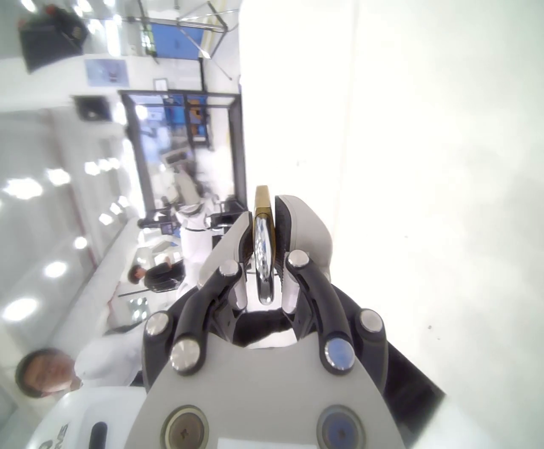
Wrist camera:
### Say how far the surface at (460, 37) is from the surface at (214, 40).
3.61 meters

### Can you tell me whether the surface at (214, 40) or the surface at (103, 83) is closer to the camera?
The surface at (214, 40)

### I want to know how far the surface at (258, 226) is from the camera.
0.10 meters

